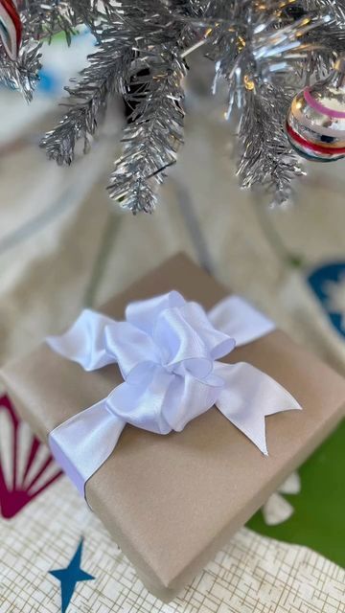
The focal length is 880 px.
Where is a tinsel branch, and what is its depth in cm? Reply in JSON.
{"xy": [150, 135], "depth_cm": 73.7}
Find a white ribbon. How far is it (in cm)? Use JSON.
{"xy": [164, 375], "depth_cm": 78.6}
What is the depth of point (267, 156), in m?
0.747
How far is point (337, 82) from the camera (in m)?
0.692
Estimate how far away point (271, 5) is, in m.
0.686
